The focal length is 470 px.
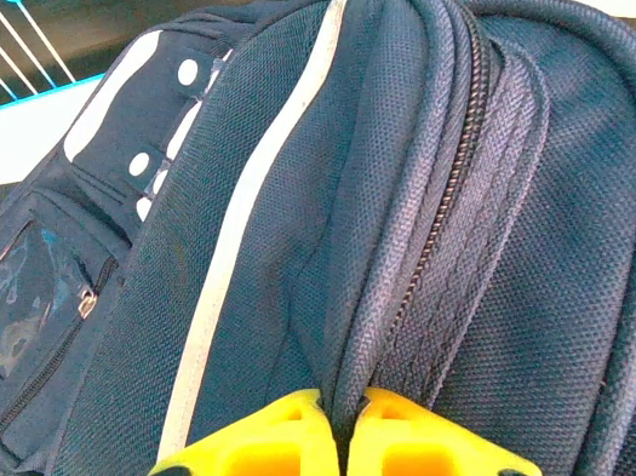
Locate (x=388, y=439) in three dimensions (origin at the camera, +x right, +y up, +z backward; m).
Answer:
(0.011, -0.030, -0.070)

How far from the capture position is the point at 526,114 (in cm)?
9.4

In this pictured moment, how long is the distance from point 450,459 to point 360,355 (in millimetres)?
22

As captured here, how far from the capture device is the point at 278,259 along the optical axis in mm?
114

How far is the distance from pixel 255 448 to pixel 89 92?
1.518 feet

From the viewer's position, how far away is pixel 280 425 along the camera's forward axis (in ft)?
0.246

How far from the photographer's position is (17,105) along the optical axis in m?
0.446

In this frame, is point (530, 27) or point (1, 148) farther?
point (1, 148)

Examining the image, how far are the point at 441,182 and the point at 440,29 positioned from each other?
0.102 ft

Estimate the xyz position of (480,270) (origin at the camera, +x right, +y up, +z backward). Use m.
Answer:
(0.032, -0.006, -0.091)

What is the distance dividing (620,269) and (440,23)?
58mm

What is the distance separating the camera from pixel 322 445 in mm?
69

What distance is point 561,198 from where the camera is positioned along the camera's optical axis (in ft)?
0.300

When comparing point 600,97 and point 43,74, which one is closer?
point 600,97

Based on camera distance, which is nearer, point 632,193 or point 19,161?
point 632,193

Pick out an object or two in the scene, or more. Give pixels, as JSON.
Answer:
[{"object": "bag", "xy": [591, 257]}]

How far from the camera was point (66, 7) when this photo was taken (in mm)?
411

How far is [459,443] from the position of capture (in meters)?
0.068
